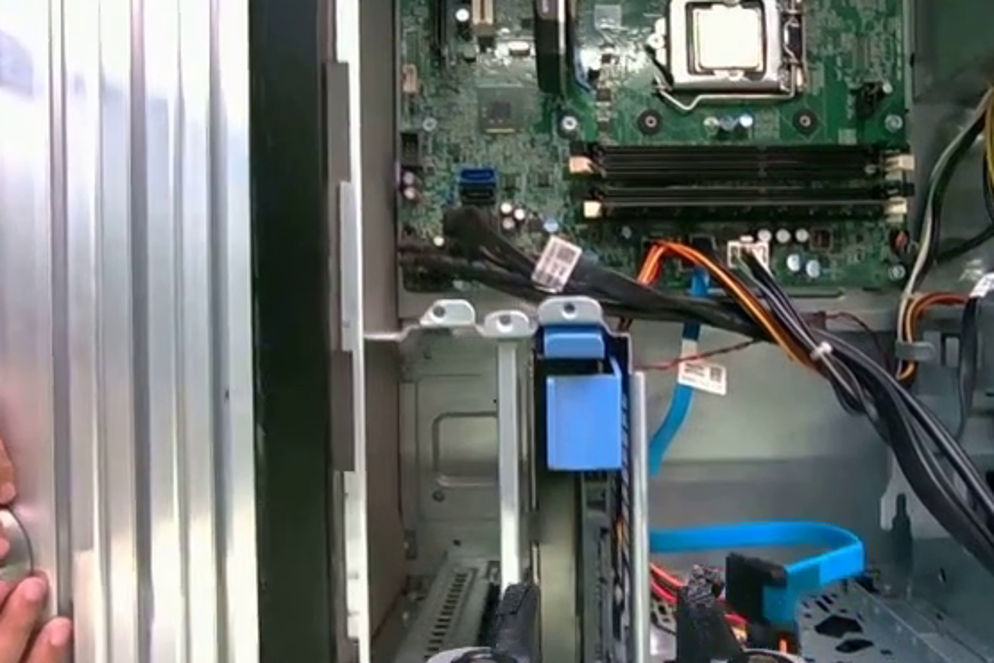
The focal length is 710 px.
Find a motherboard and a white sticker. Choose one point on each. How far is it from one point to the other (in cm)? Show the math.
Motherboard: at (633, 72), depth ≈ 33.9 cm
White sticker: at (557, 260), depth ≈ 26.7 cm
Gap across the image ≈ 10.4 cm
Depth gap = 33.9 − 26.7 = 7.2 cm
Total distance = √(gap across the image² + depth gap²) = √(10.4² + 7.2²) = 12.6 cm
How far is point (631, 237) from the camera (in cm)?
33.7
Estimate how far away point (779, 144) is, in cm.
34.0
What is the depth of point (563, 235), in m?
0.337
